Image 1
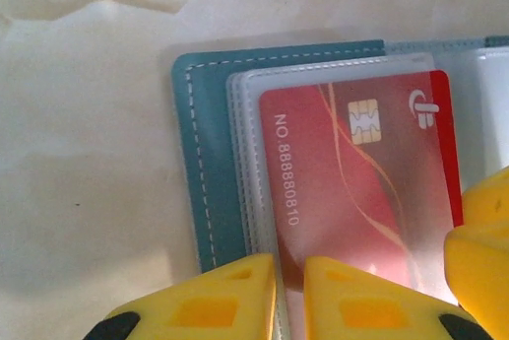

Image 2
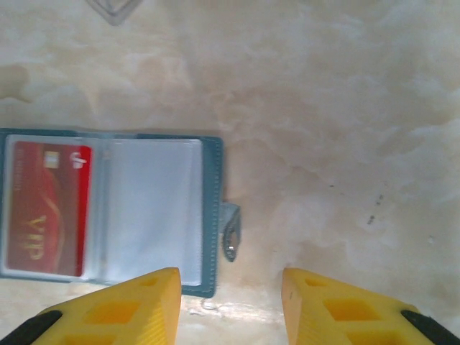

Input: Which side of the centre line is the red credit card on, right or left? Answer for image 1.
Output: right
